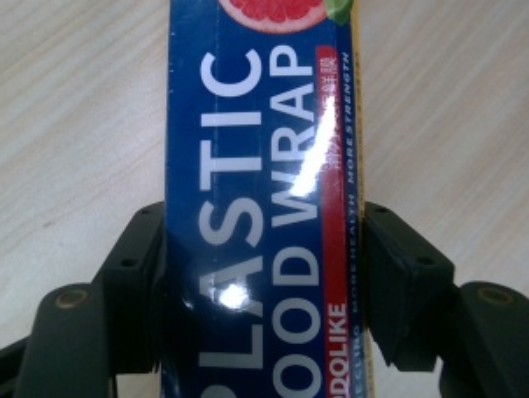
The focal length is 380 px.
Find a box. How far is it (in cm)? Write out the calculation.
Location: (265, 153)
Edge pixels: (165, 205), (358, 205)
Size in the image = 358 - 165 = 193 px
Physical size: about 4.4 cm
Distance = focal length * physical size / size in the image = 380 * 4.4 / 193 = 8.7 cm
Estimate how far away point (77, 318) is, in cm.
6.3
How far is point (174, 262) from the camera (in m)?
0.086
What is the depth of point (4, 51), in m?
0.142
